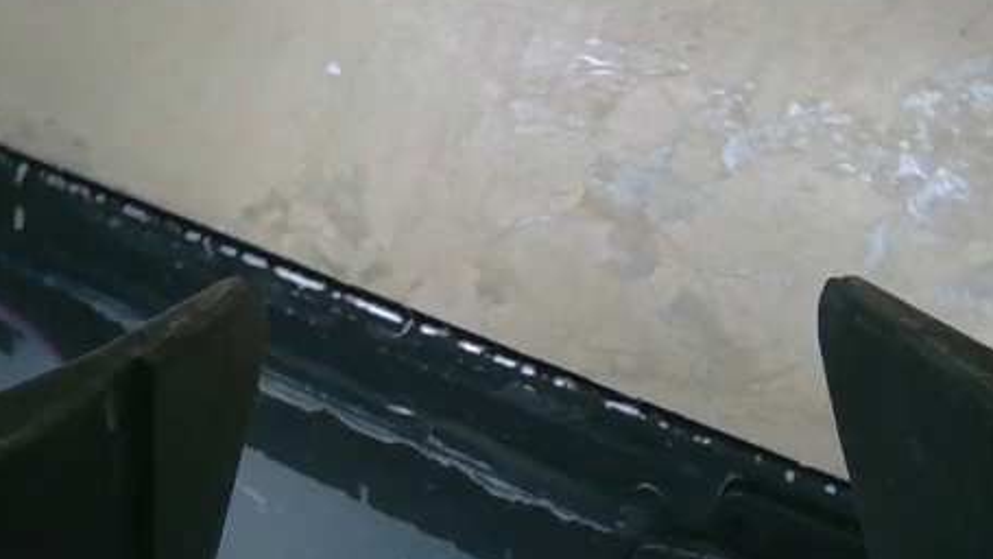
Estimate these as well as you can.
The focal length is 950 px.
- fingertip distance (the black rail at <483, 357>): 25.2 cm.
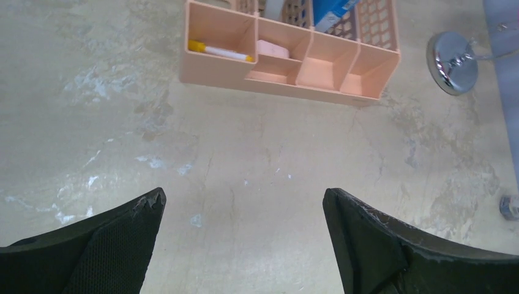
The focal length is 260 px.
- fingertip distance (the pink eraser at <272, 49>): 27.7 cm.
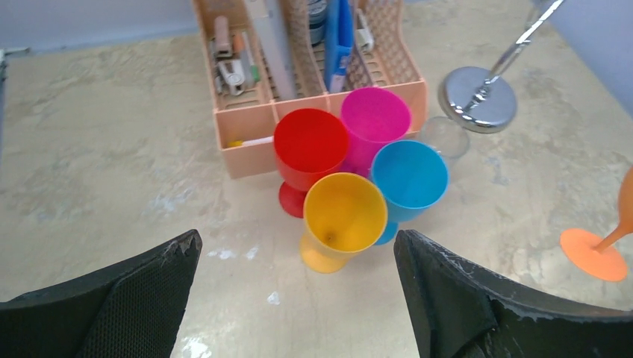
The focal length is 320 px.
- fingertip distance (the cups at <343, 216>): 24.9 cm.
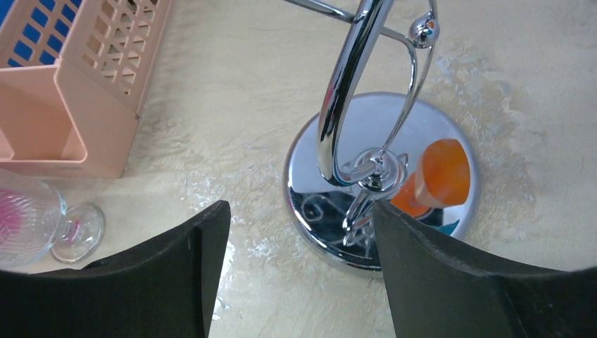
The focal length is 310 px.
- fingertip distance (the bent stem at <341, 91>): 6.4 cm.
